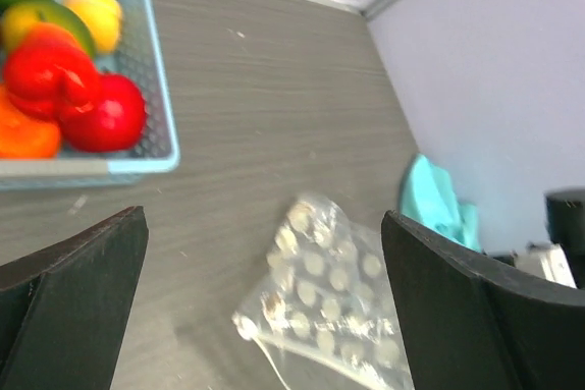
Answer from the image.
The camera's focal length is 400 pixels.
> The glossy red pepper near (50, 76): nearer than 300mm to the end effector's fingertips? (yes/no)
Yes
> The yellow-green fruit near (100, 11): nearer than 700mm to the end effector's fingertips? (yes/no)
Yes
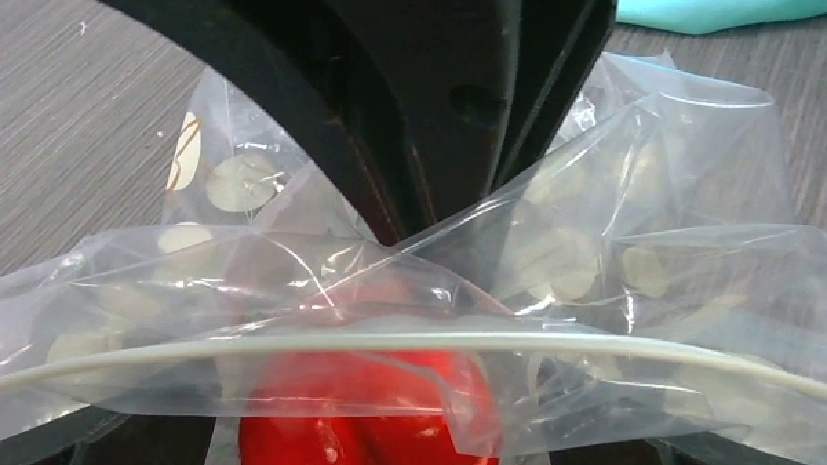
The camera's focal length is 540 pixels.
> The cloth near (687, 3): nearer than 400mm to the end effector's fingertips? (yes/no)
Yes
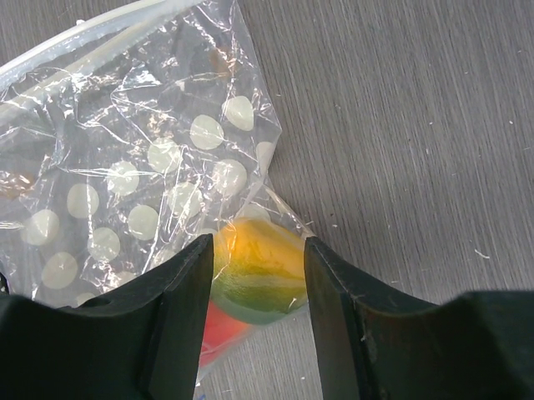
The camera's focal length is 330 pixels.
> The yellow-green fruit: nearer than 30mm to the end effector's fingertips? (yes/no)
No
